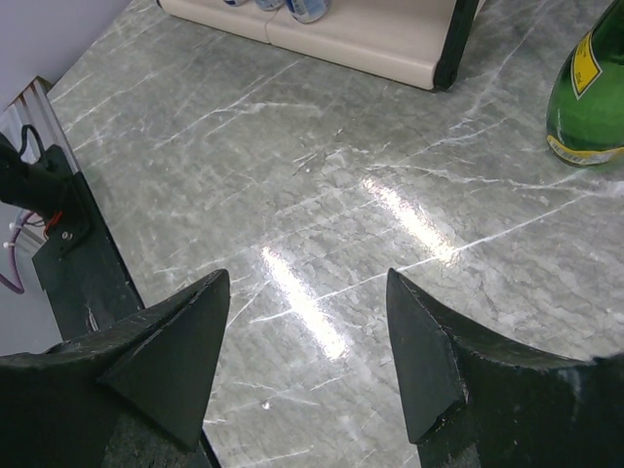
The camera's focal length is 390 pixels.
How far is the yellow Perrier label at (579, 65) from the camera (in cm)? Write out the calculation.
Real size ≈ 1.5 cm
Edge pixels: (571, 68), (596, 62)
Size in the image = √((596 − 571)² + (68 − 62)²) = 26 px
Depth = focal length × real size / size in the image = 390 × 1.5 / 26 = 22.5 cm
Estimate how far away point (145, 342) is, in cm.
8.1
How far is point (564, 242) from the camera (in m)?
0.31
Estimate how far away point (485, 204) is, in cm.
34.3
